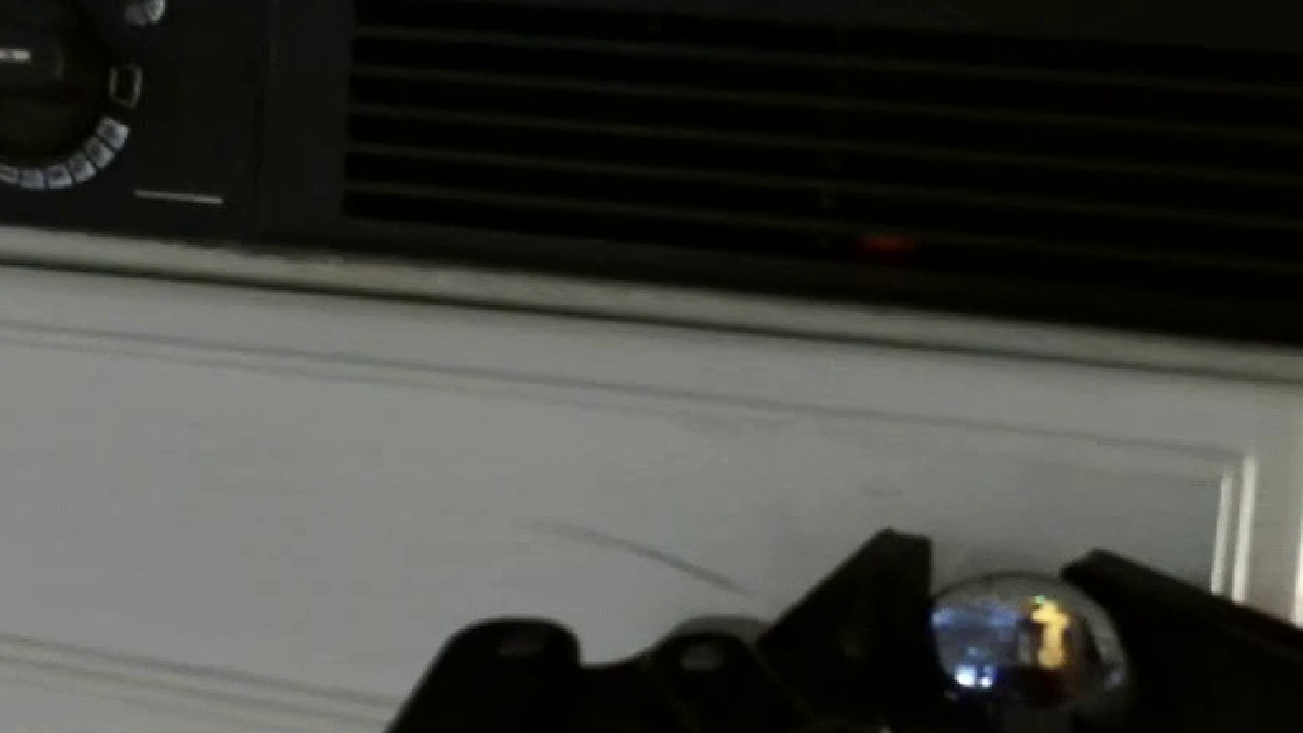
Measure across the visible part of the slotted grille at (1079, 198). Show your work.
True size ≈ 3.6 cm
Edges: (1074, 301), (1089, 41)
Apparent size = √((1089 − 1074)² + (301 − 41)²) = 260 px
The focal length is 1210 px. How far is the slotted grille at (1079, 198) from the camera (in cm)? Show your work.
Depth = focal length × true size / apparent size = 1210 × 3.6 / 260 = 16.8 cm
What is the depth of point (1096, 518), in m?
0.18
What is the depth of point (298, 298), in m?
0.20
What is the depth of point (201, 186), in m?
0.19
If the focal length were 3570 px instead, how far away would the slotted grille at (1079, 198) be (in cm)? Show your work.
Depth = focal length × true size / apparent size = 3570 × 3.6 / 260 = 49.4 cm
